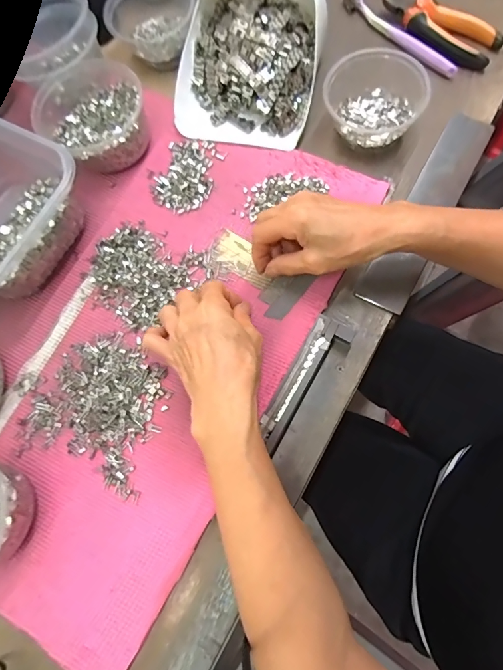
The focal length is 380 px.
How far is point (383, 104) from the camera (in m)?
0.387
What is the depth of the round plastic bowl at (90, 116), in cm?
42.3
